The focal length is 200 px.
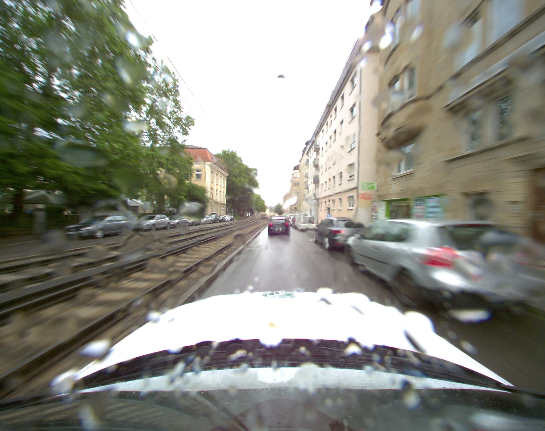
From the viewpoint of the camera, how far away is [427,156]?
30.2ft

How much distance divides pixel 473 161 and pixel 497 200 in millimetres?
1562

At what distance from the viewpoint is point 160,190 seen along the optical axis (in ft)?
95.4

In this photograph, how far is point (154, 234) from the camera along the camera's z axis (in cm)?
1545

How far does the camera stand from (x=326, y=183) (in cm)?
2941

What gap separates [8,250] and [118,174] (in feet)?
27.0

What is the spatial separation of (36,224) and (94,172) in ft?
22.0

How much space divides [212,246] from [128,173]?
1268 cm

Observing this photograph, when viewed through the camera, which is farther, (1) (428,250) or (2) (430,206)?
(2) (430,206)

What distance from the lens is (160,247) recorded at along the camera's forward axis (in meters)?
9.31

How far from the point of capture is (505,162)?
5904 mm

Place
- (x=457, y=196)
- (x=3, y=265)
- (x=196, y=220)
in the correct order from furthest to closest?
1. (x=196, y=220)
2. (x=457, y=196)
3. (x=3, y=265)

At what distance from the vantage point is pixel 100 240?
11.7 meters

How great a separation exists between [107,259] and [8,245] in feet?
28.7

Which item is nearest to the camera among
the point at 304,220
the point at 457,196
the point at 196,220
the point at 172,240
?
the point at 457,196

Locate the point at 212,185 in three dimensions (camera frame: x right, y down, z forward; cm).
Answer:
(-1595, -708, 5085)

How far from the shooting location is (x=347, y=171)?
19.9m

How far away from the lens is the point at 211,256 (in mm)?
7496

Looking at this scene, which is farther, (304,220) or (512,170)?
(304,220)

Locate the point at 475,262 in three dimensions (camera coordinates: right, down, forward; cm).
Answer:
(279, 67, 286)

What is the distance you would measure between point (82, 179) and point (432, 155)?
18312mm

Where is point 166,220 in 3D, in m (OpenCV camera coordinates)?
(-11.31, 0.67, 21.02)

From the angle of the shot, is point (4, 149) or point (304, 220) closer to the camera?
point (4, 149)
